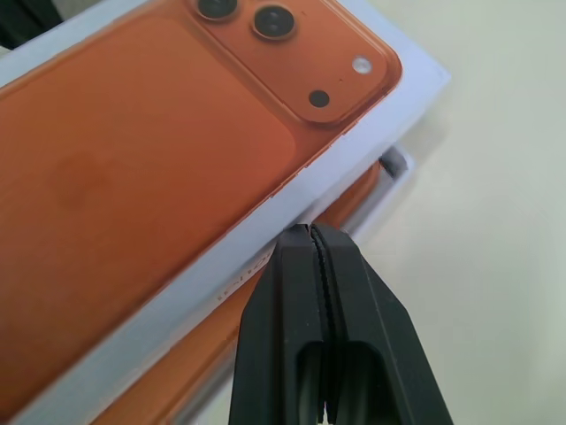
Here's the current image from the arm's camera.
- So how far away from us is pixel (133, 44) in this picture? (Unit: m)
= 0.106
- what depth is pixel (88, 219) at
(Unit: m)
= 0.088
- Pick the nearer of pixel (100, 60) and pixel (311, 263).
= pixel (311, 263)
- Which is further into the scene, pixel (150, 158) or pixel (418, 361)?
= pixel (150, 158)
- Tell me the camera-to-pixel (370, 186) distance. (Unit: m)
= 0.118
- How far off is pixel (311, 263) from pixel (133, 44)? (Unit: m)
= 0.087
